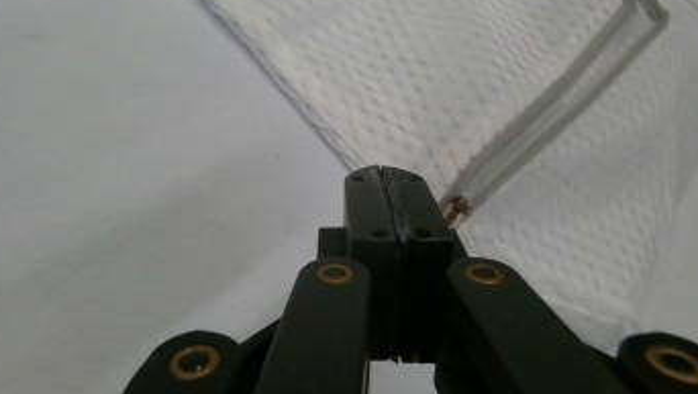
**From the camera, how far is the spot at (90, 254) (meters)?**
0.116 meters

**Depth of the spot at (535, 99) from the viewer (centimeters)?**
20.0 centimeters

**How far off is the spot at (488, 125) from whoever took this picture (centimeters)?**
18.4 centimeters

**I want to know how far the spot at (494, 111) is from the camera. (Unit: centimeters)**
18.8 centimeters

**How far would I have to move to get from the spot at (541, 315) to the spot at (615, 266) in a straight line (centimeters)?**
15.1 centimeters

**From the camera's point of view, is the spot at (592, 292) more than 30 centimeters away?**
No

